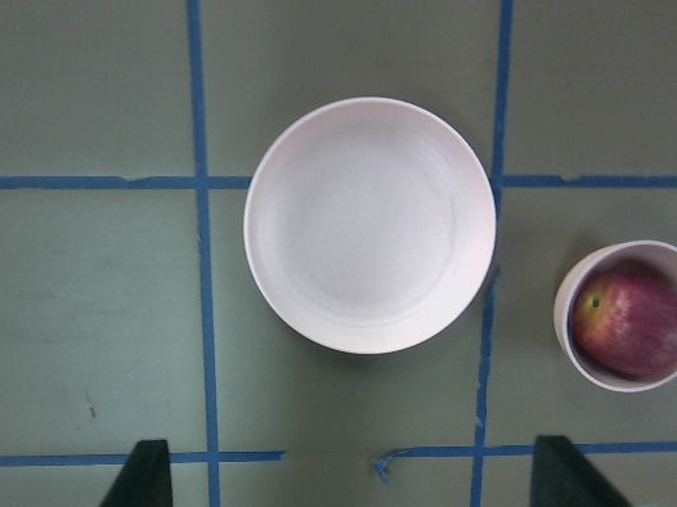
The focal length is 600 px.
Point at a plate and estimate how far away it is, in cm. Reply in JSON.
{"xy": [370, 221], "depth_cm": 49.5}
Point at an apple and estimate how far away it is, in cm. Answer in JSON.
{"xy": [635, 321], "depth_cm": 45.6}
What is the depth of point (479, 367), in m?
0.532
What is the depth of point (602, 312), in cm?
46.8
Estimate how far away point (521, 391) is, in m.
0.540
